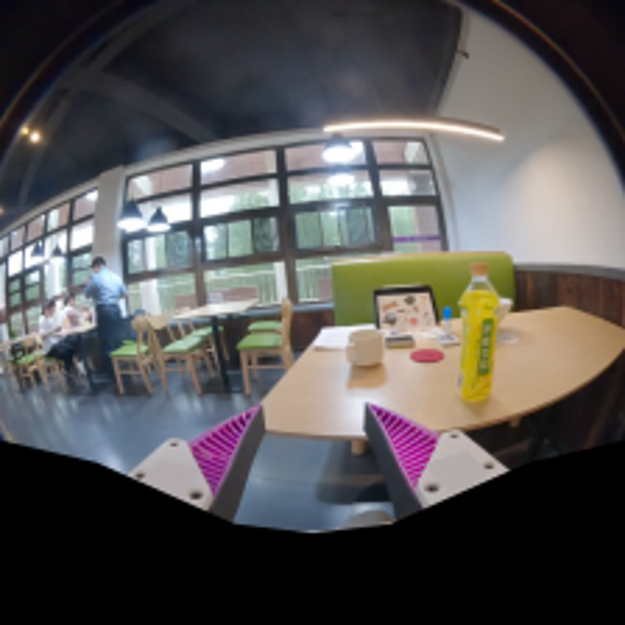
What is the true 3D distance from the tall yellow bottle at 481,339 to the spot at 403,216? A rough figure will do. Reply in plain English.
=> The straight-line distance between the tall yellow bottle at 481,339 and the spot at 403,216 is 3.1 meters.
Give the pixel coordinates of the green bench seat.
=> 419,274
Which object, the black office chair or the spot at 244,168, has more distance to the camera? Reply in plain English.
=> I don't see a black office chair.
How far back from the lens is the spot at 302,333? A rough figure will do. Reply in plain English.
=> Measured from the camera, the spot at 302,333 is 3.3 meters away.
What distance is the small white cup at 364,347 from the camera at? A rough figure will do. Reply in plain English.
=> Measured from the camera, the small white cup at 364,347 is 0.5 meters away.
